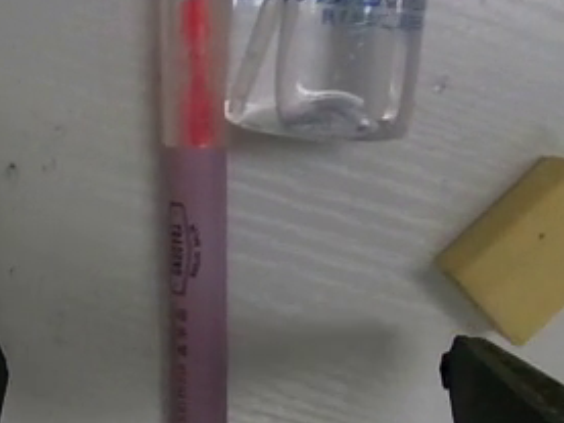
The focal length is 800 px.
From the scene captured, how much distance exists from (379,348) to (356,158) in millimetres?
40

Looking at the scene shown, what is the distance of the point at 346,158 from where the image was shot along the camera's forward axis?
155mm

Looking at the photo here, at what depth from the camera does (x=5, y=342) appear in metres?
0.15

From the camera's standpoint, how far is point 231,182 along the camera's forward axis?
0.15 m

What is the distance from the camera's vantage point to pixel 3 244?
0.477ft

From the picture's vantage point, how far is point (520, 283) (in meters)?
0.16

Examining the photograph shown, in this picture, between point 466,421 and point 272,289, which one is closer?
point 466,421

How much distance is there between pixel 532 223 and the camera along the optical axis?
0.504 feet

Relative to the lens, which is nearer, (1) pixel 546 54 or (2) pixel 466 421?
(2) pixel 466 421

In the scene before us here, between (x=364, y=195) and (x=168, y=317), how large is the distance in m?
0.04

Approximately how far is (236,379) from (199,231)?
3.4cm

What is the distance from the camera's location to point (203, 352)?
0.15 m

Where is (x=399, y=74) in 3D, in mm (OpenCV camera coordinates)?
(18, -21, 127)

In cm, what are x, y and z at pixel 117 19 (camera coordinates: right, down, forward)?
(-2.9, -3.4, 14.2)

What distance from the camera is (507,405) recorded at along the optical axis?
0.11 m

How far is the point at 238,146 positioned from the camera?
15.0 centimetres

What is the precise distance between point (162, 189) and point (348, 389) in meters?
0.06

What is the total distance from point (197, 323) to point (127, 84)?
46mm

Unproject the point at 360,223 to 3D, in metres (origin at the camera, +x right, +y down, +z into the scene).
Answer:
(0.015, 0.003, 0.158)

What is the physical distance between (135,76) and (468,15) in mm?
63
